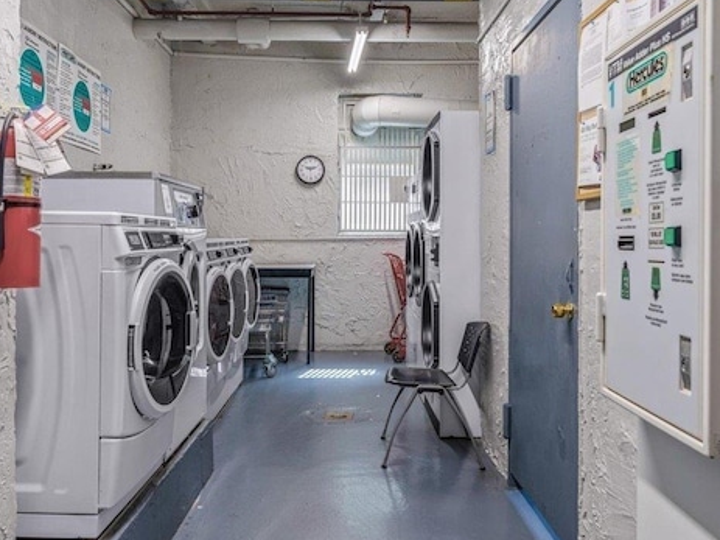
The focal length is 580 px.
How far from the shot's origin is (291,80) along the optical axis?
5.85m

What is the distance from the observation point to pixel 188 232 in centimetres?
258

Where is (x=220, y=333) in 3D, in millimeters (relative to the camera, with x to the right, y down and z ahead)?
(-876, 396, 3591)

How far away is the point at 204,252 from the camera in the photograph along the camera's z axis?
117 inches

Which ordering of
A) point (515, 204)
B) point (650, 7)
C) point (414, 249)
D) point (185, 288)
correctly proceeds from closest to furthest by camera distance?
point (650, 7) → point (185, 288) → point (515, 204) → point (414, 249)

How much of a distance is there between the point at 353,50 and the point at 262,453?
320cm

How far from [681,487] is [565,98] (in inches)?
58.5

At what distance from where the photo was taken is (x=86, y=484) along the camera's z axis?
5.61ft

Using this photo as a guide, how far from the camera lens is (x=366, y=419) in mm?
3792

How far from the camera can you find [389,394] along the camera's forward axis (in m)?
4.38

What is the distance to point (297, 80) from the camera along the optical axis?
585 centimetres

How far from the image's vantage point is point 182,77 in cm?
577

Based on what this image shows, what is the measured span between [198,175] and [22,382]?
4405mm

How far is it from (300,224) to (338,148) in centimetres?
88

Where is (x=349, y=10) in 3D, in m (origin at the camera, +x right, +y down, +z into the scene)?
(-0.09, -2.09, 4.57)

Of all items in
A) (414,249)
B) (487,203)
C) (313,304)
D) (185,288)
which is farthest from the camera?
(313,304)

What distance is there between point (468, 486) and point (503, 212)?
1.35 meters

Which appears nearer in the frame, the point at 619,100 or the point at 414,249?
the point at 619,100

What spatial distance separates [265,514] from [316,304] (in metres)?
3.59

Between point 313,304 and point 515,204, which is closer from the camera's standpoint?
point 515,204

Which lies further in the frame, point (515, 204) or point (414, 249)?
point (414, 249)

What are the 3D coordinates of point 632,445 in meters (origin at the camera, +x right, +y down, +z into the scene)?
(0.75, 0.48, 1.63)

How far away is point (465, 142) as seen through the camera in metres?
3.30
